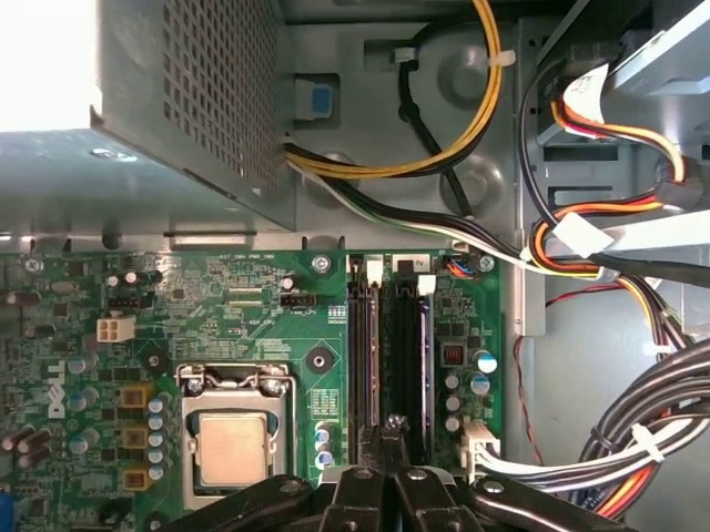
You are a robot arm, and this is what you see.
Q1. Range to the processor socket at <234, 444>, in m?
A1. 0.192 m.

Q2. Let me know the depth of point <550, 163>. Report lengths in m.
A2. 0.197 m.

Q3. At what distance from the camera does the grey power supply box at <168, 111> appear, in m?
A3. 0.076 m.

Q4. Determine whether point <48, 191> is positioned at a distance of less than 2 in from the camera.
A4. No.

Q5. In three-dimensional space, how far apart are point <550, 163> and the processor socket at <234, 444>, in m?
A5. 0.188 m.

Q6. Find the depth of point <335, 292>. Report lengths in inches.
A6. 7.7 in.

